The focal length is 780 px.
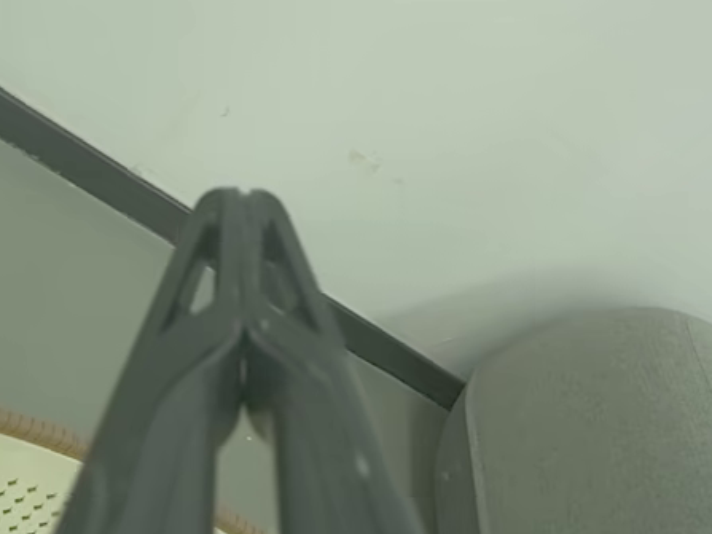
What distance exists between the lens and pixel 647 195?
2.433ft

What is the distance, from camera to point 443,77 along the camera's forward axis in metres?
0.656

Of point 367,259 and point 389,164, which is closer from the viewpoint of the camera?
point 389,164

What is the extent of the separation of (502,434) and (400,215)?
227mm

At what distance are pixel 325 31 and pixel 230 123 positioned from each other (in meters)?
0.127

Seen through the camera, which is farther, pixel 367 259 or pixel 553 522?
pixel 367 259

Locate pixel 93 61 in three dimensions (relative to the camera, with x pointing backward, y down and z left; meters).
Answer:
(-0.641, -0.181, 0.229)

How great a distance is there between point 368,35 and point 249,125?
139 mm

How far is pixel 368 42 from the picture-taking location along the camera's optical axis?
2.073ft

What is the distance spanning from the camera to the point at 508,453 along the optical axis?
2.476 ft

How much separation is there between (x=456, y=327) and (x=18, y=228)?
0.475m

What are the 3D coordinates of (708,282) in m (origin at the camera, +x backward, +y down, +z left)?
(-0.819, 0.013, -0.347)

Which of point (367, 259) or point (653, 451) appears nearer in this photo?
point (653, 451)

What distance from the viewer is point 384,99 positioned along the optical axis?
0.671 m

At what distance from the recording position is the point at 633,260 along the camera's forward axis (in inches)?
31.50

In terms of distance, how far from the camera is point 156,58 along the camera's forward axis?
0.640m

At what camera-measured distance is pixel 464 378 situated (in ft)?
3.069

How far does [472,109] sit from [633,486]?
330 mm

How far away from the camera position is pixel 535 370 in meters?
0.784

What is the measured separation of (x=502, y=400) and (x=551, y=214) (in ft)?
0.619

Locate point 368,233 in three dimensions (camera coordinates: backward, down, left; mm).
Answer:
(-781, -34, -14)
